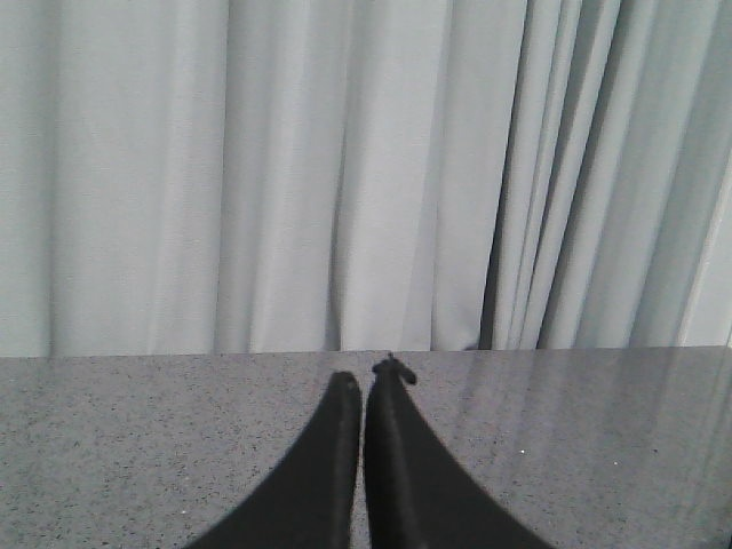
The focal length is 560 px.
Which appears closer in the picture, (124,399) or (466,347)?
(124,399)

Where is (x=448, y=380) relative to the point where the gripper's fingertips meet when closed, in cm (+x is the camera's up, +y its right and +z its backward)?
(-11.9, 9.7, -55.2)

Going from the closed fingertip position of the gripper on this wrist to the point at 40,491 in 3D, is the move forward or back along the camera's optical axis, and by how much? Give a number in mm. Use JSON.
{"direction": "forward", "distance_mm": 266}

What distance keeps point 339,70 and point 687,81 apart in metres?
0.540

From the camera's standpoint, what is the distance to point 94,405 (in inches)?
19.49

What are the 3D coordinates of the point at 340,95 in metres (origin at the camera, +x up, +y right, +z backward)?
(0.173, -0.029, -0.626)

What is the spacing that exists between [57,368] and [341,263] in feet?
1.038

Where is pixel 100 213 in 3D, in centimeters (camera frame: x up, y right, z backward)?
(3.8, -26.1, -55.6)

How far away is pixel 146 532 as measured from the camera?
14.28 inches

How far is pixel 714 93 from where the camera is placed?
0.863 metres

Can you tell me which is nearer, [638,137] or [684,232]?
[638,137]

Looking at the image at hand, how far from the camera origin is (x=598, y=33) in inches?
29.47

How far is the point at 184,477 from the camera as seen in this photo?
422mm

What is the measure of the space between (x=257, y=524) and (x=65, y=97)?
1.834 ft

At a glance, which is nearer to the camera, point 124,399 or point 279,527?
point 279,527

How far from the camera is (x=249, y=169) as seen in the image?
606 mm

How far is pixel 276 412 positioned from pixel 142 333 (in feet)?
0.569

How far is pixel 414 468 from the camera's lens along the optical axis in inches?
3.08

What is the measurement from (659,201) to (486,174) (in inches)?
12.13

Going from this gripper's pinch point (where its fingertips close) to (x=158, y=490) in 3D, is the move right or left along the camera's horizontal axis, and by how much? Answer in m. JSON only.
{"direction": "left", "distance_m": 0.147}

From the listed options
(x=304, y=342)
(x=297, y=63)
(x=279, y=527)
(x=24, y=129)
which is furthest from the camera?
(x=304, y=342)

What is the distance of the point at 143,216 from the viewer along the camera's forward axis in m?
0.563

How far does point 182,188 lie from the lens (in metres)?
0.553

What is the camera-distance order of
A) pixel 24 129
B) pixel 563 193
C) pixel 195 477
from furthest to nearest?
pixel 563 193 → pixel 24 129 → pixel 195 477

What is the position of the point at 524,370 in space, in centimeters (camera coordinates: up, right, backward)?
(-15.4, 20.6, -73.8)

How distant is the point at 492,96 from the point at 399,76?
0.155m

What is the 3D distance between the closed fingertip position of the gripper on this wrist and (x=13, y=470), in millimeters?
394
